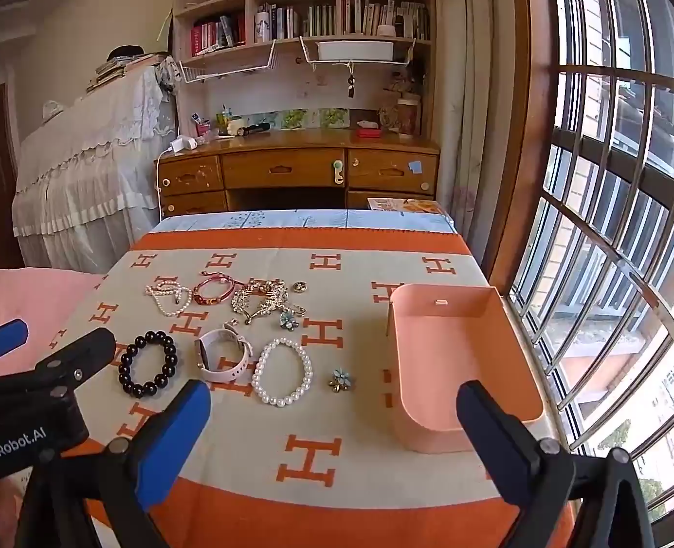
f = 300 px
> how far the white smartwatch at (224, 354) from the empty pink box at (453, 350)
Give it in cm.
around 25.4 centimeters
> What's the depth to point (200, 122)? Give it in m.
around 1.304 meters
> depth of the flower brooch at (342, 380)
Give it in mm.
around 271 millimeters
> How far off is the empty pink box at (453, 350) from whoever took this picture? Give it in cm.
around 30.4 centimeters
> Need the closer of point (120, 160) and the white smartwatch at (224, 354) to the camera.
the white smartwatch at (224, 354)
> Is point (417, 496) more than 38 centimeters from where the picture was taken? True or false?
false
